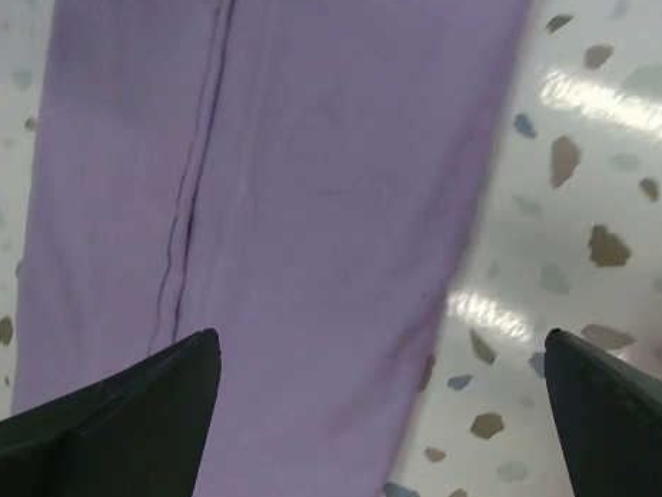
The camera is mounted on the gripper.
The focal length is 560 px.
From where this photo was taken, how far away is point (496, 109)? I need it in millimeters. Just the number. 232
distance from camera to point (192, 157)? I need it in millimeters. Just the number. 294
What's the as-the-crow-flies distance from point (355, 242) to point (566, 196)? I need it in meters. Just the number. 0.096
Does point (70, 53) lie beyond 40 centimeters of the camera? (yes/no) No.
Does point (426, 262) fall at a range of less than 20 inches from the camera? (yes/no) Yes.
